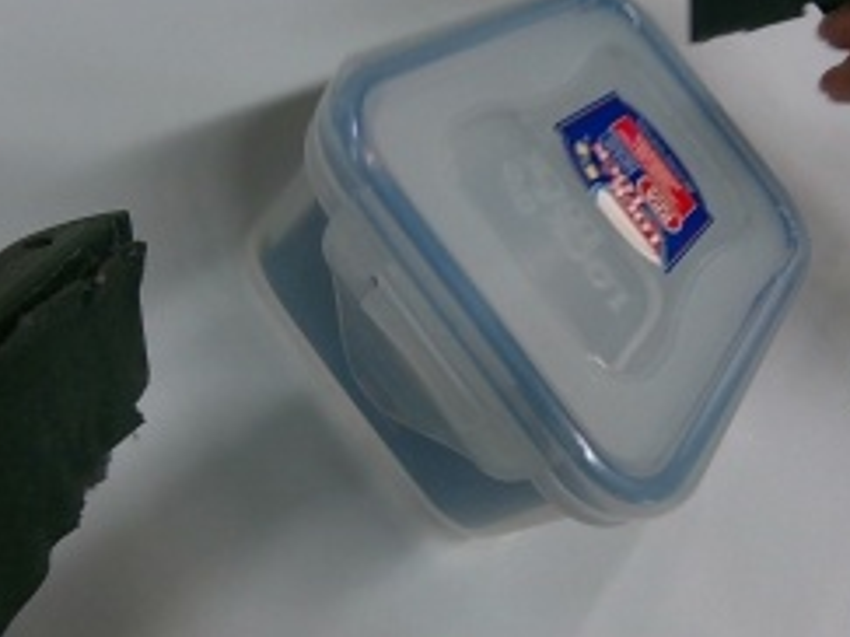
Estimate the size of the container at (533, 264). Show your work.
True size: about 9.2 cm
Edges: (378, 53), (702, 470)
Size in pixels = sqrt((702 - 378)^2 + (470 - 53)^2) = 528 px
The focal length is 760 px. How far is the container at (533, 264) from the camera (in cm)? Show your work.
Depth = focal length * true size / size in pixels = 760 * 9.2 / 528 = 13.2 cm
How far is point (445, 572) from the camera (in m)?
0.149
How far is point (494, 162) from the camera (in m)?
0.137
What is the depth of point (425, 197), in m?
0.123
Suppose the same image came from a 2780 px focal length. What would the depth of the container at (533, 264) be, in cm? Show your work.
Depth = focal length * true size / size in pixels = 2780 * 9.2 / 528 = 48.4 cm
